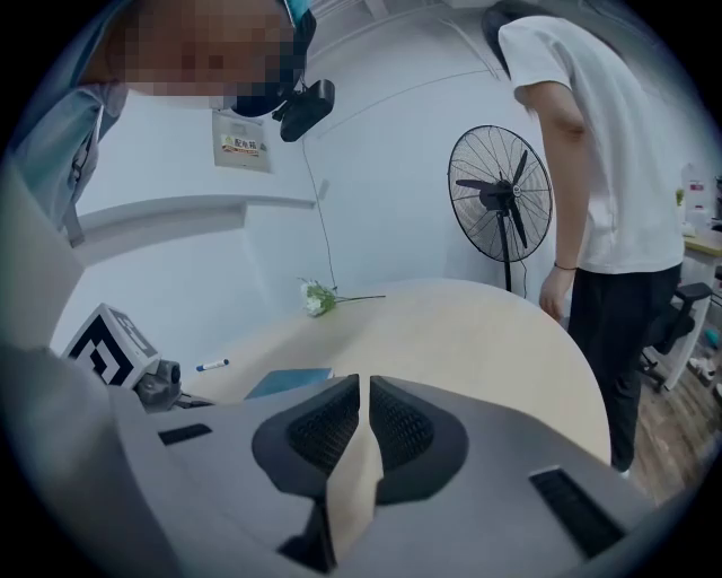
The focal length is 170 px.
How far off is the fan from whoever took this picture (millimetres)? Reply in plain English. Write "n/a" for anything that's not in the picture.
I'd estimate 658 millimeters.

